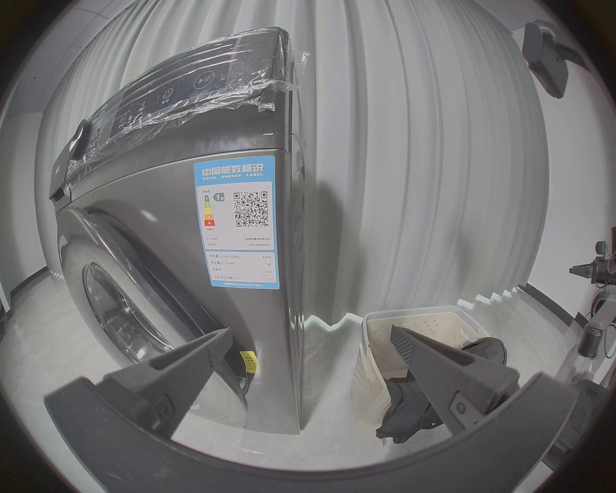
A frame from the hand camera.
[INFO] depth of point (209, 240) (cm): 12.9
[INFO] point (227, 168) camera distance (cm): 11.0
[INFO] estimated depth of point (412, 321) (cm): 46.1
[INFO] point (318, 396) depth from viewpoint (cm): 48.8
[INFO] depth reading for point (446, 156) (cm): 60.5
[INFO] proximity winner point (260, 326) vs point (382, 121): point (260, 326)
